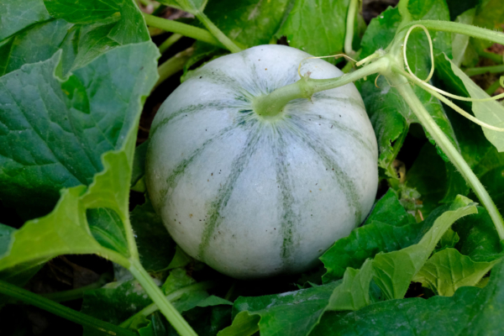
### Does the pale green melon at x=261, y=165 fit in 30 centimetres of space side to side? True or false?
True

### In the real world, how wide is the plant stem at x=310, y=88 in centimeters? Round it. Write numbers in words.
One centimetre

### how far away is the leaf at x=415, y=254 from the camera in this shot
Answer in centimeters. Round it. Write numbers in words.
Thirty-eight centimetres

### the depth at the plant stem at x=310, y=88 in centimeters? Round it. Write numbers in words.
Thirty-eight centimetres

